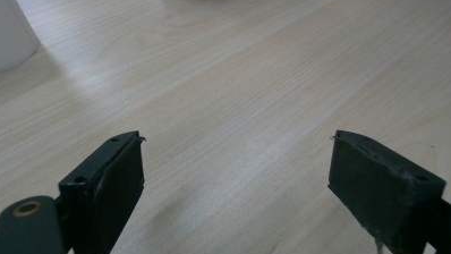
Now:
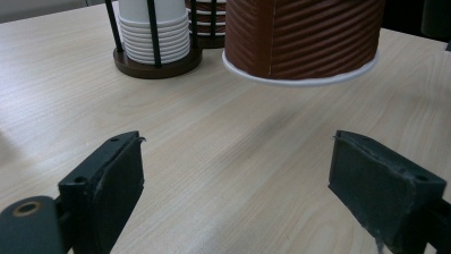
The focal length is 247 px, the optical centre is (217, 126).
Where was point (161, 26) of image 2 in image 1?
out of view
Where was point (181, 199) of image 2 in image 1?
[233, 126]
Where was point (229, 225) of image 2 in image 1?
[286, 158]
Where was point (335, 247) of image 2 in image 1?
hidden
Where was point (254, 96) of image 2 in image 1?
[317, 21]
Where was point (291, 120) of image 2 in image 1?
[363, 51]
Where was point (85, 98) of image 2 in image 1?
[126, 15]
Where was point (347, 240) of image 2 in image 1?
hidden
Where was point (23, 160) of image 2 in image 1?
[67, 76]
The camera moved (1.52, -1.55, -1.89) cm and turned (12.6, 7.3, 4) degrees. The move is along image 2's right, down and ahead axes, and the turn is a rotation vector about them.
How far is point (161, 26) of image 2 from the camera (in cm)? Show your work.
In image 1: out of view, so can't triangulate
Depth by eye ≈ 24.7 cm
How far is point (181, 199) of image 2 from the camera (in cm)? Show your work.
In image 1: (233, 126)
Lens distortion: small
Corrected for the turn = (233, 126) rotated by (-12.6, -7.3, -4) degrees = (203, 181)
Disparity in x = 203 - 181 = 22 px
Pixels from centre = 203 - 217 = -14 px
Depth = (focal length * move right - pixels from centre * move ahead) / disparity = (247 * 1.52 - (-14) * (-1.89)) / 22 = (375.44 - 26.46) / 22 = 348.98 / 22 = 15.9 cm
